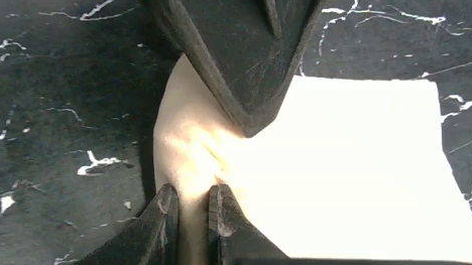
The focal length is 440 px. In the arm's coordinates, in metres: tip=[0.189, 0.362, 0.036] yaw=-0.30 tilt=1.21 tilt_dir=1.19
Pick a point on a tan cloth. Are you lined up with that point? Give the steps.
Tan cloth: pixel (340, 178)
Where the gripper would land, going straight down: (183, 207)
Offset right in the picture ≈ 0.064 m
Offset up in the picture ≈ 0.011 m
Picture right, in the arm's axes = (cos(yaw), sin(yaw)) = (cos(-0.30), sin(-0.30)) = (0.955, -0.296)
Picture up, in the arm's axes = (-sin(yaw), cos(yaw)) = (0.296, 0.955)
Move = offset right * picture right + offset up * picture up = 0.064 * (0.955, -0.296) + 0.011 * (0.296, 0.955) = (0.064, -0.008) m
Goal = tip + move = (0.189, 0.362) + (0.064, -0.008) = (0.253, 0.354) m
Length of the move = sqrt(0.064^2 + (-0.008)^2) = 0.064 m
Lined up (within 0.02 m)? 0.064 >= 0.02, so no
